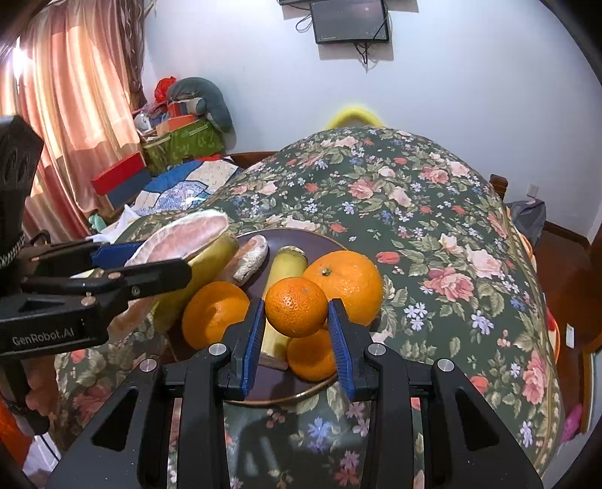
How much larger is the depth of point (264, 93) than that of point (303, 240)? 98.8 cm
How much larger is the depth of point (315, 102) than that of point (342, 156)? 75.2 cm
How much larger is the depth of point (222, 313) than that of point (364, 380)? 9.1 cm
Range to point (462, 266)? 22.5 cm
